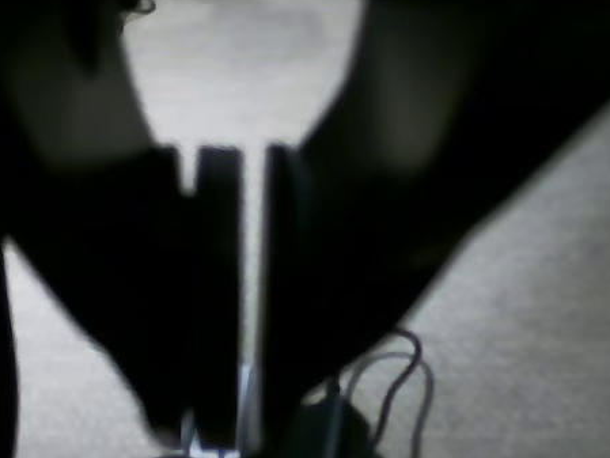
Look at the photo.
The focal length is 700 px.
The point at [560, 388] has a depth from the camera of 63.5cm.
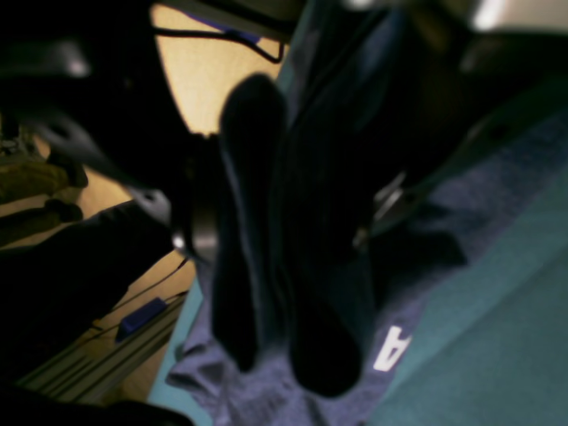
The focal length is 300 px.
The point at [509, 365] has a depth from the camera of 17.9cm.
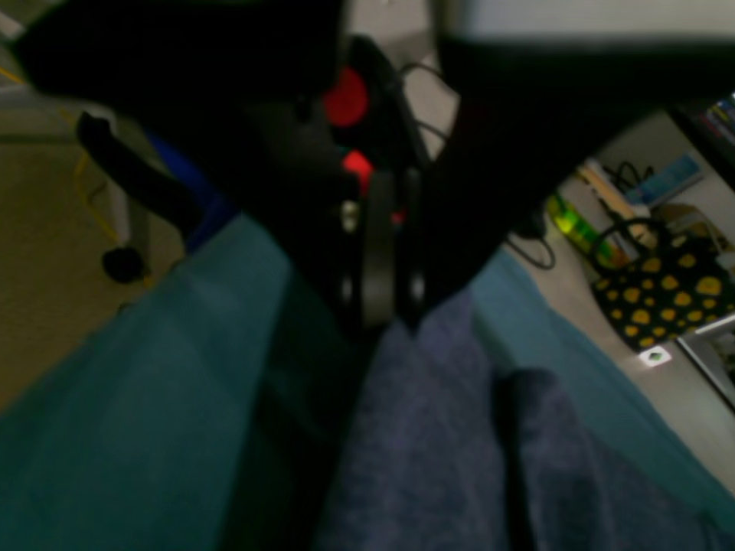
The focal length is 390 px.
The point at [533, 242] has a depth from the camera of 35.6cm.
